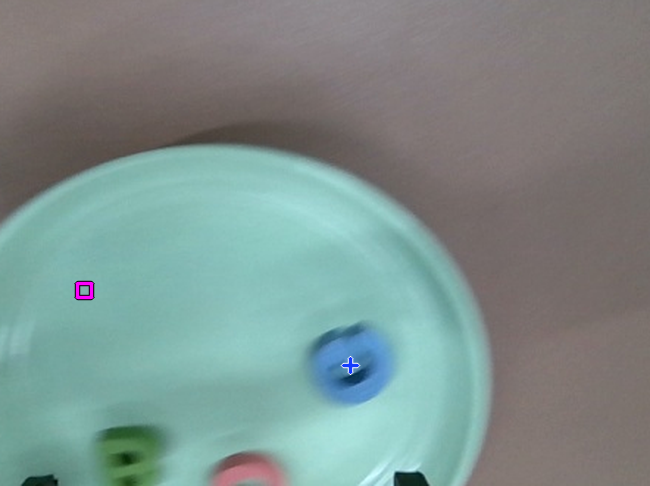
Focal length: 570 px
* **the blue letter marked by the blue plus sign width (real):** 1.2 inches
